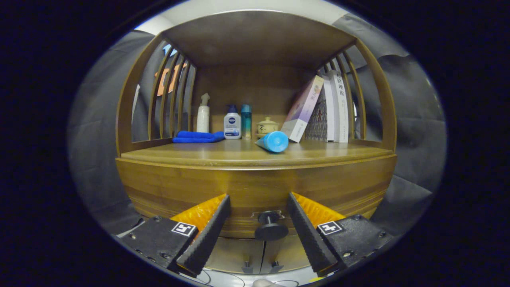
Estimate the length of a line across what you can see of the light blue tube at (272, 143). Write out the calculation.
Real size ≈ 3.8 cm
Edges: (265, 149), (286, 134)
Size in pixels = √((286 − 265)² + (149 − 134)²) = 26 px
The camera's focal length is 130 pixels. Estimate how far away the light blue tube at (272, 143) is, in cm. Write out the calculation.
Distance = focal length × real size / size in pixels = 130 × 3.8 / 26 = 19.0 cm
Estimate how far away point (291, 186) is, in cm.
13.6
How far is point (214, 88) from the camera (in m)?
0.458
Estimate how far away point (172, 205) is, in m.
0.131
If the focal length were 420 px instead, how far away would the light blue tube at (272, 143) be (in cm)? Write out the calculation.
Distance = focal length × real size / size in pixels = 420 × 3.8 / 26 = 61.4 cm
